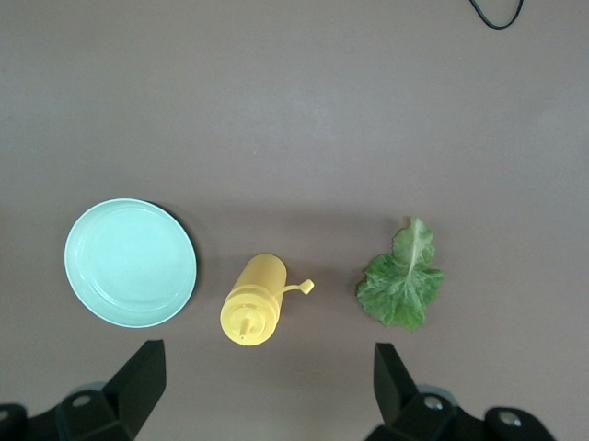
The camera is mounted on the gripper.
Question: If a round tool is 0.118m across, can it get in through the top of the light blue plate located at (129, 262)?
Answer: yes

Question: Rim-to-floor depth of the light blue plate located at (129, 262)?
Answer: 0.018m

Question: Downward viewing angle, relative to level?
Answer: 80 degrees

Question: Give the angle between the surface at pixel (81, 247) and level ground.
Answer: 27 degrees

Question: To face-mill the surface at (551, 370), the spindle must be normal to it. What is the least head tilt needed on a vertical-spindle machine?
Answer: 0 degrees

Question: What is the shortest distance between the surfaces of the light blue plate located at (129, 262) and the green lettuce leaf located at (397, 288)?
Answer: 0.242m

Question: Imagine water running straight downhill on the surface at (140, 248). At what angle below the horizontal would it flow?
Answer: 1 degree

